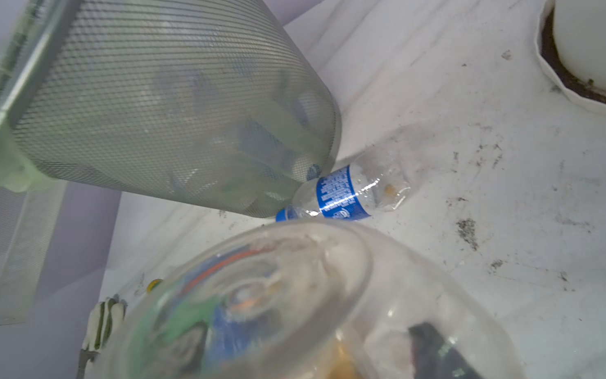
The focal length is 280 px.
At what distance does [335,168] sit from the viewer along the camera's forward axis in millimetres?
357

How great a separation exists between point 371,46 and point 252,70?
0.220 metres

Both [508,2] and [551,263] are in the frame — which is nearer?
[551,263]

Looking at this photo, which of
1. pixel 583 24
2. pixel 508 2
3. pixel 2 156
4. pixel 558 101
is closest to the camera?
pixel 2 156

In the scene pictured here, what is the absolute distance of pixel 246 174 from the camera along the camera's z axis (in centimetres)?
27.6

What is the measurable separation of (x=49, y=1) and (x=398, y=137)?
11.77 inches

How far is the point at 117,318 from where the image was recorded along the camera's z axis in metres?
0.555

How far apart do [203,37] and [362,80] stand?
23.7cm

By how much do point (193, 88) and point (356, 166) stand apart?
161 mm

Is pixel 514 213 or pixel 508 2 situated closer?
pixel 514 213

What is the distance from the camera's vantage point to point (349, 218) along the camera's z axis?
0.930ft

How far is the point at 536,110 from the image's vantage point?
24.7 centimetres

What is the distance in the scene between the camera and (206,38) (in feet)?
0.614

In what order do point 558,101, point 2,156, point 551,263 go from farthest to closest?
point 558,101 > point 551,263 > point 2,156

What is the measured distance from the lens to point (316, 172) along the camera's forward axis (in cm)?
34.0

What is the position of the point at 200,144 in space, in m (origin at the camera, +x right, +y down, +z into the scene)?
(-0.083, -0.034, 0.224)

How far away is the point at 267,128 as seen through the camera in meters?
0.258

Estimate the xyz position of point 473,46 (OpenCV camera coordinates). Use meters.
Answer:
(0.185, -0.146, 0.293)

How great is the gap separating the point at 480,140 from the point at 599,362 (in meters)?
0.177

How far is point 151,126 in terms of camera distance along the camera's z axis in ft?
0.630

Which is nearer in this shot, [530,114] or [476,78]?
[530,114]

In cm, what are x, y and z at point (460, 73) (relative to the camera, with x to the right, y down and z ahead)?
(17.1, -11.8, 29.3)

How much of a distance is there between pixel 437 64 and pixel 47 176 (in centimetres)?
37.6
